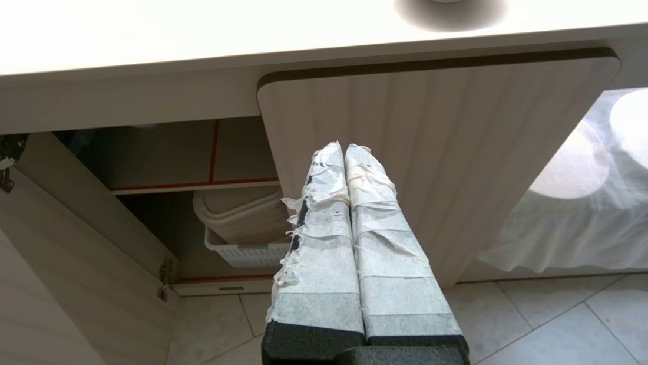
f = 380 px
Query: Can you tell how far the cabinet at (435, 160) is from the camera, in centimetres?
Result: It's 56.8 centimetres away.
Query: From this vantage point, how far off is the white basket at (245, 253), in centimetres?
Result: The camera is 100.9 centimetres from the white basket at (245, 253).
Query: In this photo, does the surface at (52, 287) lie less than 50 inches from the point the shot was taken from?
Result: Yes.
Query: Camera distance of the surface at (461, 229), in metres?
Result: I'd estimate 0.786 metres.
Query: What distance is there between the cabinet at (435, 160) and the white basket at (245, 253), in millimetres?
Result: Roughly 615 millimetres.
